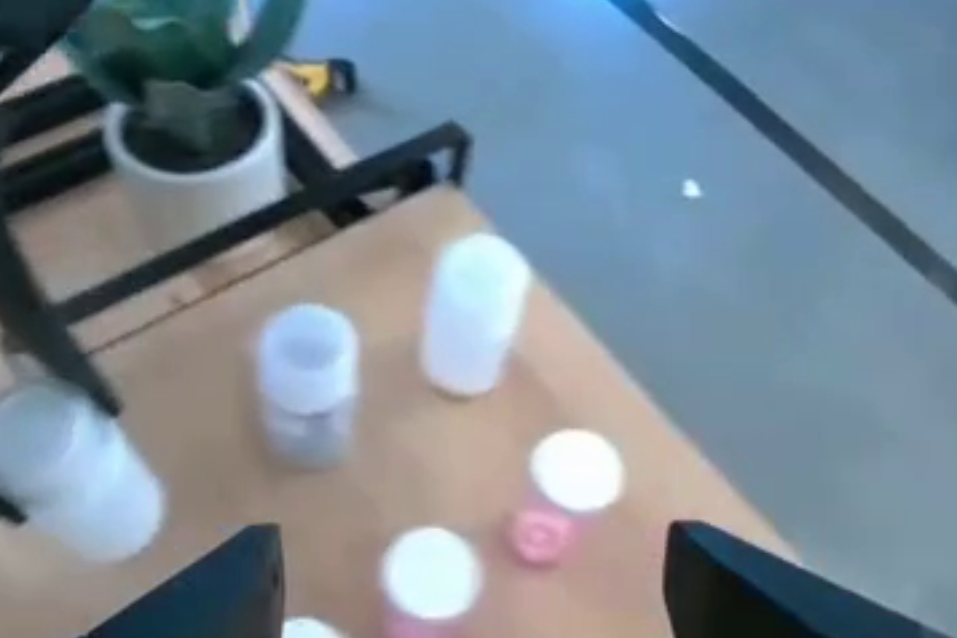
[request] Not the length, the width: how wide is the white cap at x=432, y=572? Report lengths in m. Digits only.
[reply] 0.028
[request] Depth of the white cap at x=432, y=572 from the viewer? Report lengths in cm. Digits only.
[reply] 24.2
